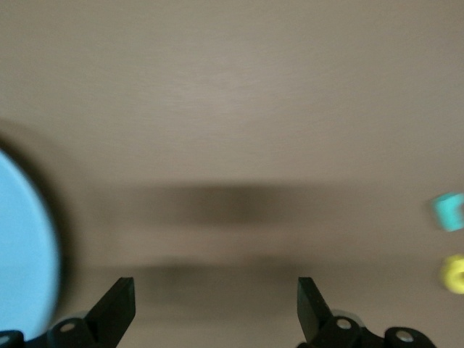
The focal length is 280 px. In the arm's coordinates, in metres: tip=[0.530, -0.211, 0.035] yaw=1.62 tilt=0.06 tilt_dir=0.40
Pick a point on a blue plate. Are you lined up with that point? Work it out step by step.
Blue plate: pixel (30, 253)
Spot straight below the gripper: (219, 252)
Offset right in the image ≈ -0.132 m
Offset up in the image ≈ 0.007 m
Image right, in the arm's axes = (cos(yaw), sin(yaw)) = (cos(1.62), sin(1.62)) = (-0.049, 0.999)
Image up, in the arm's axes = (-sin(yaw), cos(yaw)) = (-0.999, -0.049)
Move = offset right * image right + offset up * image up = -0.132 * (-0.049, 0.999) + 0.007 * (-0.999, -0.049) = (-0.001, -0.132) m
Target = tip + move = (0.530, -0.211) + (-0.001, -0.132) = (0.529, -0.343) m
Length of the move = sqrt((-0.001)^2 + (-0.132)^2) = 0.132 m
Lined up (within 0.02 m)? 0.132 >= 0.02, so no
